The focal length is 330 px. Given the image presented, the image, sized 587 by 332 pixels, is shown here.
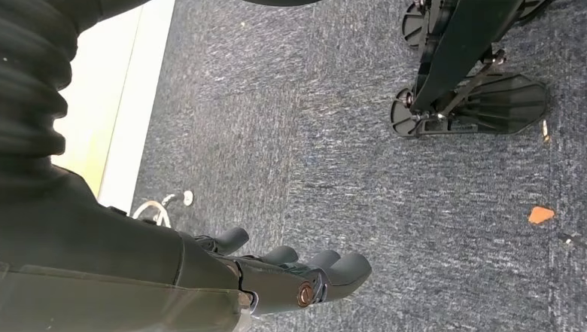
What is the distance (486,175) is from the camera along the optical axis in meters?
0.447

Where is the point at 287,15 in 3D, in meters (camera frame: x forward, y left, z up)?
(0.751, 0.015, 0.348)

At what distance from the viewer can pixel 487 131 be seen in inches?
17.73

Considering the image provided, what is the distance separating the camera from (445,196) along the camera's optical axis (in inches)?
18.70

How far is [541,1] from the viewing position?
0.433 m

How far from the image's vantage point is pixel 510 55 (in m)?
0.452

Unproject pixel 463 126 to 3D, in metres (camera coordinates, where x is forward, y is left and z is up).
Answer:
(0.468, -0.243, 0.057)

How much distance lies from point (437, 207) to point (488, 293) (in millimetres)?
126

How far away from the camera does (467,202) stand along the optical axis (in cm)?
45.5

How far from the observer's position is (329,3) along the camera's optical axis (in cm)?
67.2

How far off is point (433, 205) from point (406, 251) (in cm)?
7.9

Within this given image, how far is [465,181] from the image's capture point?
0.462 meters

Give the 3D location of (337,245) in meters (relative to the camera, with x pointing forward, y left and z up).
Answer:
(0.568, -0.077, -0.138)

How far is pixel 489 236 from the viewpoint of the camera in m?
0.432

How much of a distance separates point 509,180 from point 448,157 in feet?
0.269
